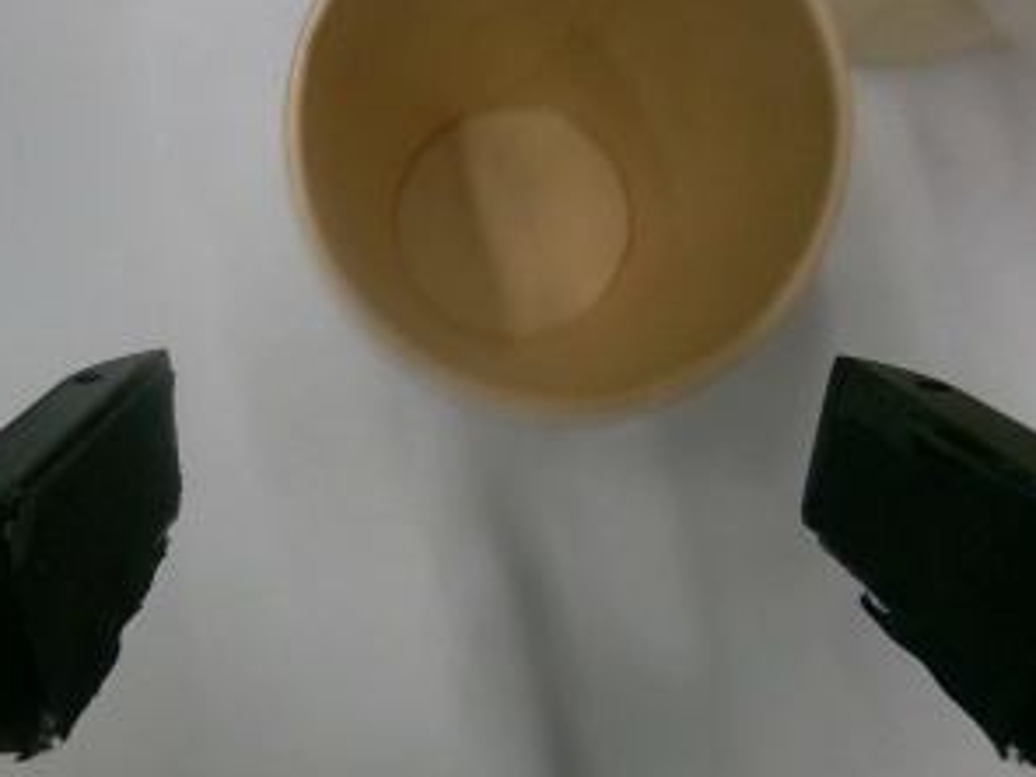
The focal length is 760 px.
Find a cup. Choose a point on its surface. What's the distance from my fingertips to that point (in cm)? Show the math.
Where the fingertips would meet: pixel (475, 400), depth: about 11.2 cm
Cup: pixel (568, 96), depth: about 17.0 cm
Forward = object depth - fingertip depth = 17.0 - 11.2 = 5.8 cm
Right of the fingertips: about 2.5 cm
Down from the fingertips: about -6.5 cm
Straight-line distance = sqrt(forward^2 + right^2 + down^2) = sqrt(5.8^2 + 2.5^2 + (-6.5)^2) = 9.1 cm
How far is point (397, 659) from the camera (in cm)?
18.3
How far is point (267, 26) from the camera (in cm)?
18.0
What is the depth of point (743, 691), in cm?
17.9
